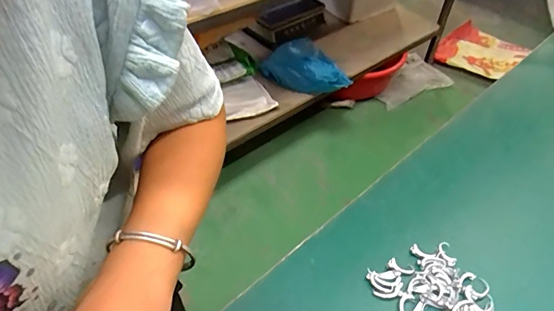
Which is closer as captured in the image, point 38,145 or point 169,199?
point 38,145

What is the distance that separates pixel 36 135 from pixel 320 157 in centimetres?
125.4

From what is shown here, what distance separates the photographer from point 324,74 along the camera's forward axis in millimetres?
1246

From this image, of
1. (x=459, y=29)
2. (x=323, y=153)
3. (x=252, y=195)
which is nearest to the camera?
(x=252, y=195)

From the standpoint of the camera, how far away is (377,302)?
296mm

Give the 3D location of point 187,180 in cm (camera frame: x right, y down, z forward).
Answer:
(-7.4, 2.0, 33.4)

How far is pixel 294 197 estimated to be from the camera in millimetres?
1260

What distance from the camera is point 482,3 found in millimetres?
2241

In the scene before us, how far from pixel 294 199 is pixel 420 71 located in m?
0.882

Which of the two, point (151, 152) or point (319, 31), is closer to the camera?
point (151, 152)

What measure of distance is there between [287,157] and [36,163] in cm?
124.8

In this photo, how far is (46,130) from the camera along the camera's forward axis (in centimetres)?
19.8

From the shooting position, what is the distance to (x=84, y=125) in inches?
9.20

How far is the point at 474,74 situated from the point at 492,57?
0.145 m

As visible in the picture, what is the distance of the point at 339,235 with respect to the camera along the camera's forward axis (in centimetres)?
32.9

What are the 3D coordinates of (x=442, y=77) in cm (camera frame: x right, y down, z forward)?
(68.7, -32.3, 168.0)

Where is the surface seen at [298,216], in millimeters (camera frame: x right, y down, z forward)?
(64, 178, 1188)

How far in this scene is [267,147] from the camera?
1.477 meters

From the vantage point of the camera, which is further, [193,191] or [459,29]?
[459,29]

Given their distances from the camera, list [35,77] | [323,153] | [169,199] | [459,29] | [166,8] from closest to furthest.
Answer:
[35,77] < [166,8] < [169,199] < [323,153] < [459,29]

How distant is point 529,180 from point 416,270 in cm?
17.3

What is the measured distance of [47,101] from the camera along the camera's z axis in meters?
0.196

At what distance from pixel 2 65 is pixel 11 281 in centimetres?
10.7
